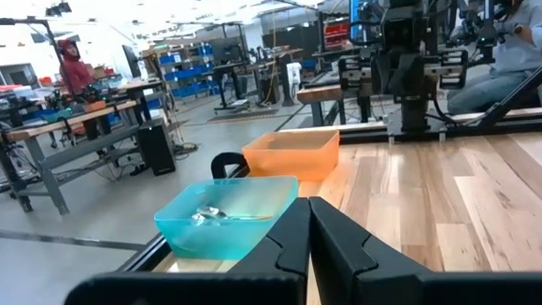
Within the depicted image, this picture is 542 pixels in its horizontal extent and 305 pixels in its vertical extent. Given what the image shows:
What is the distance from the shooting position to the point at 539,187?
0.41m

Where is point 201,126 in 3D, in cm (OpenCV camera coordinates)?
(-119.6, -44.1, 529.7)

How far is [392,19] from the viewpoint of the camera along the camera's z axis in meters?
0.43

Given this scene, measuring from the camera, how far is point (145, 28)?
16.805ft

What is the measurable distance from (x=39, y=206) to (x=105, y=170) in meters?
0.91

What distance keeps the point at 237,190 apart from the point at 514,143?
53.5 centimetres

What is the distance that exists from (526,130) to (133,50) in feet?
17.17

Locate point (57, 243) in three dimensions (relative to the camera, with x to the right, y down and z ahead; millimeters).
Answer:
(-1729, 740, 2488)

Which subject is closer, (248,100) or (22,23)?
(22,23)

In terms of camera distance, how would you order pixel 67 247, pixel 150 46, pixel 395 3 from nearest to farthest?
pixel 395 3 < pixel 67 247 < pixel 150 46

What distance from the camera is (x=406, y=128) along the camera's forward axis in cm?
69.5

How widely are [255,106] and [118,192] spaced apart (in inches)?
125.59

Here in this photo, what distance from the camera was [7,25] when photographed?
3948 millimetres

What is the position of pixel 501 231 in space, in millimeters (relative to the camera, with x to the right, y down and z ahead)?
(275, 94, 345)

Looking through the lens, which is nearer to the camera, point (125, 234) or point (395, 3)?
point (395, 3)

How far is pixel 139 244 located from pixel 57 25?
4033 mm

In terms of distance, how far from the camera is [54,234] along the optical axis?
2.64 meters

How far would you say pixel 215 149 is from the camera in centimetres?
387.8

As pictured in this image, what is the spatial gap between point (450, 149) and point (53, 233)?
3138 mm

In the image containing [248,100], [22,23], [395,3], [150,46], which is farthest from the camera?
[248,100]

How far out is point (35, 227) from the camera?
2.85m

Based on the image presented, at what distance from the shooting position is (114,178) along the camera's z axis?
3.82 metres

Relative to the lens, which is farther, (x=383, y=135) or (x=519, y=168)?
(x=383, y=135)
